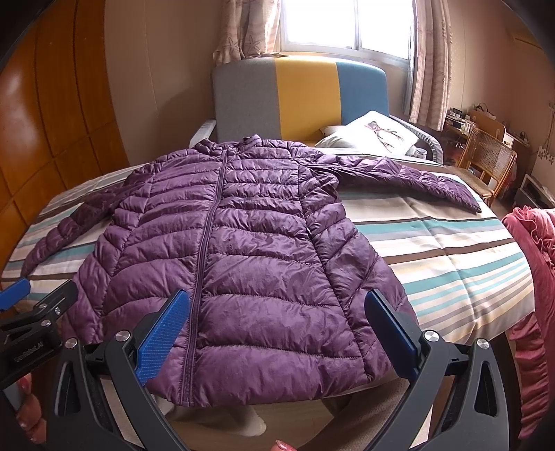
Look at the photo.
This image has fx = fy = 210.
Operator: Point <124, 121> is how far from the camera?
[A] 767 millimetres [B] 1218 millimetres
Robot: B
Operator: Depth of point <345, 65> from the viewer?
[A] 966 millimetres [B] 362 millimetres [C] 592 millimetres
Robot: A
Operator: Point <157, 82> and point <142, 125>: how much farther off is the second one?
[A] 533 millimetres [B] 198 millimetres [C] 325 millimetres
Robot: B
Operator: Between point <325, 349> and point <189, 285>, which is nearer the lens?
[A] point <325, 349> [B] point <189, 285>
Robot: A
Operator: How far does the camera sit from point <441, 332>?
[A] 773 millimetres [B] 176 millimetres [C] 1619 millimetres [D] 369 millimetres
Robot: B
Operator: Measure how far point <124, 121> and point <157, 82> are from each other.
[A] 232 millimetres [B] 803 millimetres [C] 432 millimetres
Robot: C
